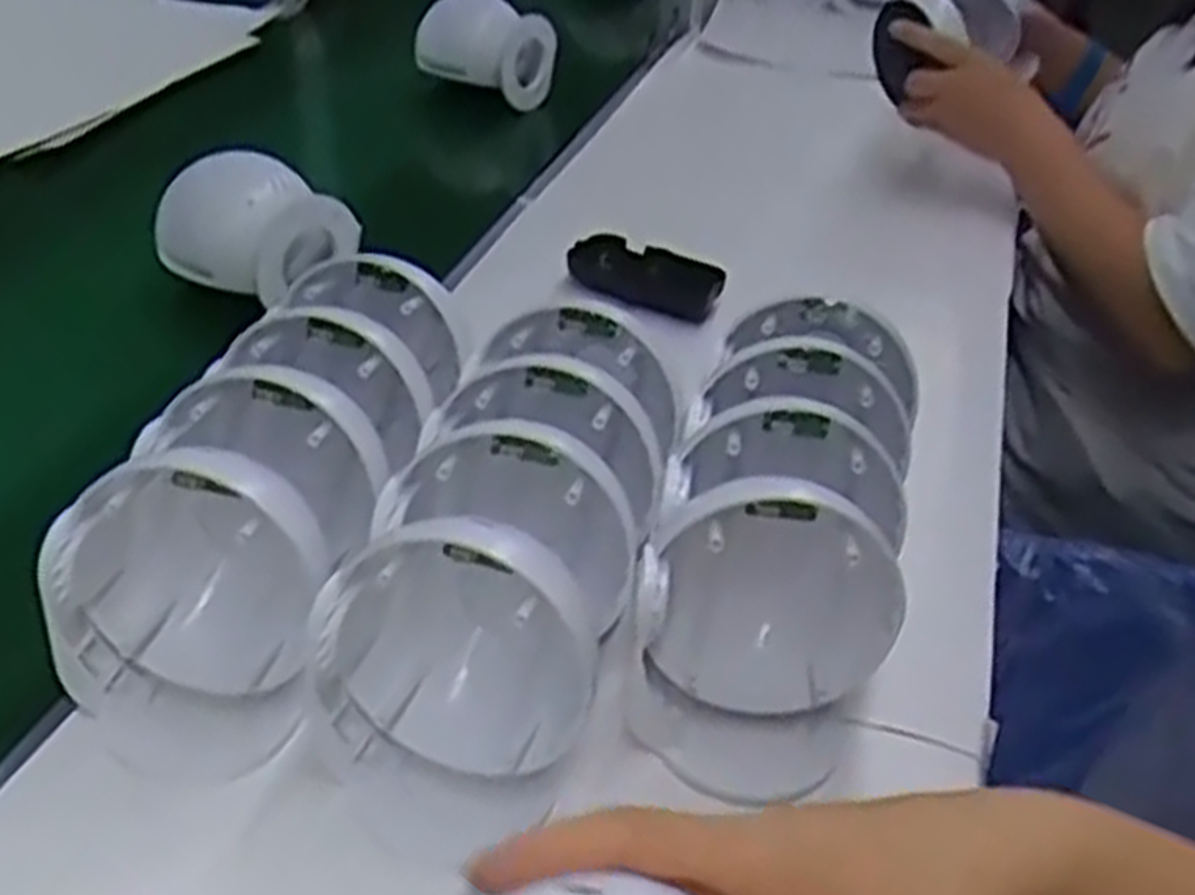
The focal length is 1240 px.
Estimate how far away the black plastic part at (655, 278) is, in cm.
91.7
